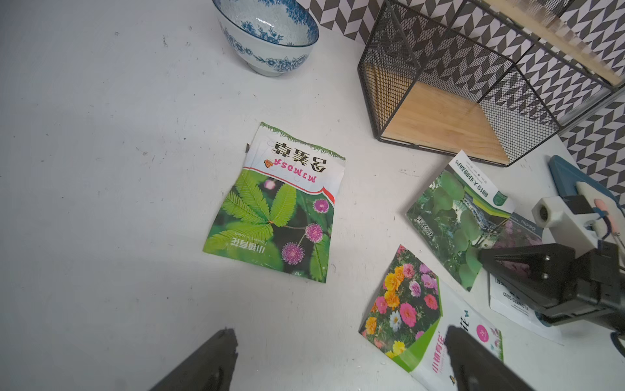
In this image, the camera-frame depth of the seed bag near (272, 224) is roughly 206mm.
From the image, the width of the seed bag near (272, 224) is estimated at 105mm.
